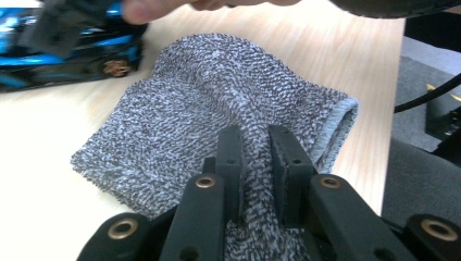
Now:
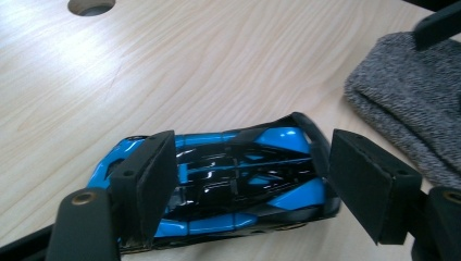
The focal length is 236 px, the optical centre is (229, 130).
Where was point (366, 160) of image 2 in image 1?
on the gripper
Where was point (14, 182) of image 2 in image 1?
out of view
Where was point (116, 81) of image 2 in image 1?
out of view
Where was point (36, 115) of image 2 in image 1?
out of view
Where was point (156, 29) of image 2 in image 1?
out of view
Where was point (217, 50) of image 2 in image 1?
out of view
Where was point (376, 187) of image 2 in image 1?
on the gripper
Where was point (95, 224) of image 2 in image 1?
on the gripper
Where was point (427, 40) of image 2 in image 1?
moved
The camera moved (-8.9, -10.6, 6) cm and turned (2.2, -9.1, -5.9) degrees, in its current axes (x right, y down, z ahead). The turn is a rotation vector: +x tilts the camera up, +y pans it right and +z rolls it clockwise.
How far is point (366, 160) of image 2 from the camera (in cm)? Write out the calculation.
Match in image 1: it moves with the camera, so can't triangulate
Estimated depth ≈ 7.6 cm
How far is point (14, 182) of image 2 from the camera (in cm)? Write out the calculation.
Match in image 1: out of view, so can't triangulate
Estimated depth ≈ 15.4 cm
